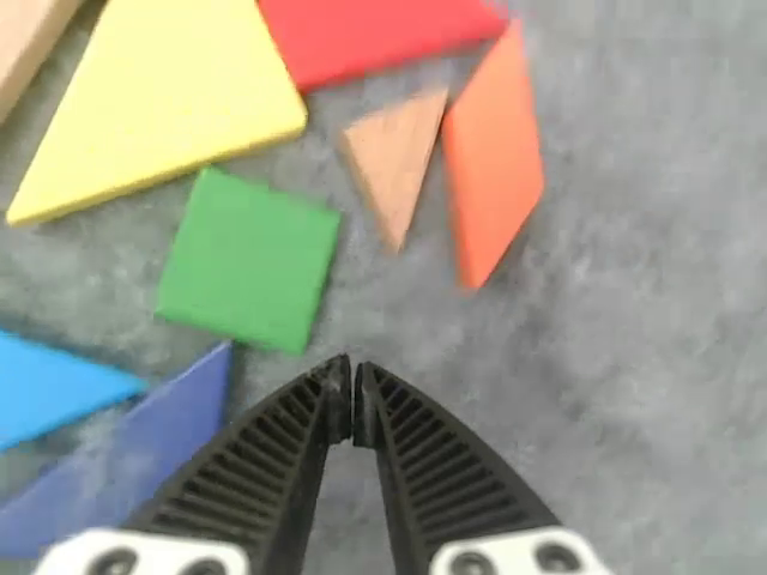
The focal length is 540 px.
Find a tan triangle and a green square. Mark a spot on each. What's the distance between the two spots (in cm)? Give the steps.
Tan triangle: pixel (394, 163), depth ≈ 14.6 cm
Green square: pixel (249, 260), depth ≈ 12.6 cm
Gap across the image ≈ 4.3 cm
Depth gap = 14.6 - 12.6 = 2.0 cm
Total distance = √(gap across the image² + depth gap²) = √(4.3² + 2.0²) = 4.7 cm
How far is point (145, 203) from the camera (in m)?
0.128
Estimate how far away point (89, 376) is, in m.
0.114
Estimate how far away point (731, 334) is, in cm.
18.3
